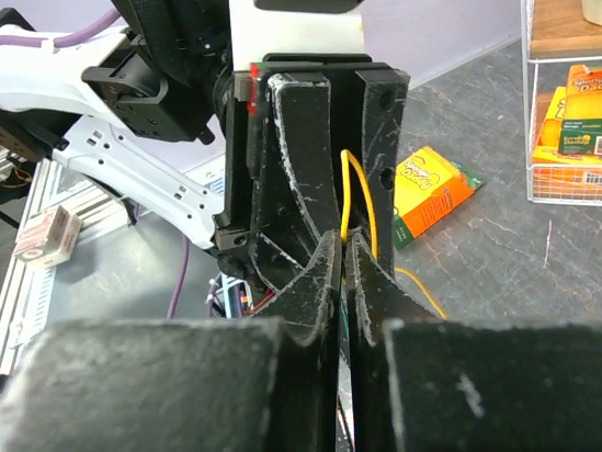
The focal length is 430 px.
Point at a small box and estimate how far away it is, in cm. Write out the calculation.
Pixel: (47, 237)
Edges: (31, 266), (65, 210)
Apparent span = √((65 − 31)² + (266 − 210)²) = 66 px
Physical span ≈ 11.8 cm
Depth = focal length × physical span / apparent span = 430 × 11.8 / 66 = 76.9 cm
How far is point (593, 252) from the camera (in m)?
0.509
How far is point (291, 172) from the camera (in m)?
0.162
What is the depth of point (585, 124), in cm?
49.6
